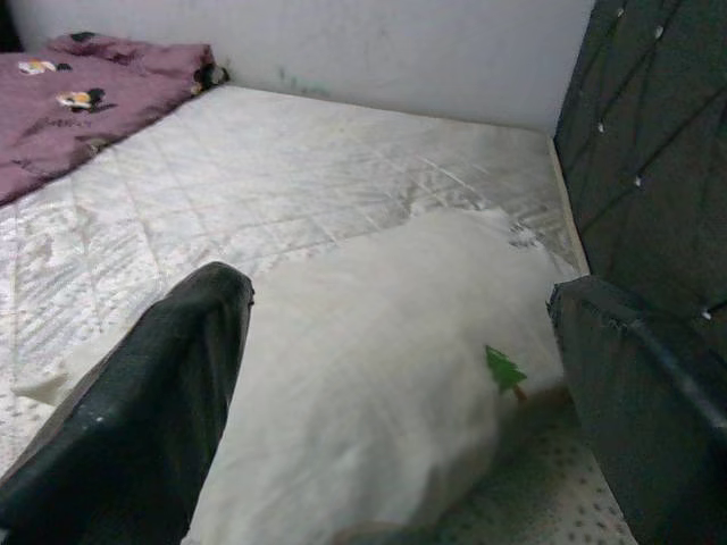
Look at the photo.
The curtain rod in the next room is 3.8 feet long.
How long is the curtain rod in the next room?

3.8 feet

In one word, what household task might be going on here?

Bedmaking

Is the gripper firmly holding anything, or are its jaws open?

Nothing firmly; jaws are open

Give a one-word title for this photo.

Bed

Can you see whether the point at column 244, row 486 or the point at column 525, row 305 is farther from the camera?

the point at column 525, row 305

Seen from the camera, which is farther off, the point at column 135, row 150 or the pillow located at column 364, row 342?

the point at column 135, row 150

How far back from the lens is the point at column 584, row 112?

100.3 centimetres

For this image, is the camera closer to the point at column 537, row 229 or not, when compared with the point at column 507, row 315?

nope

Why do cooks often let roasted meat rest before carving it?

Resting helps the meat keep its juices when it is cut.

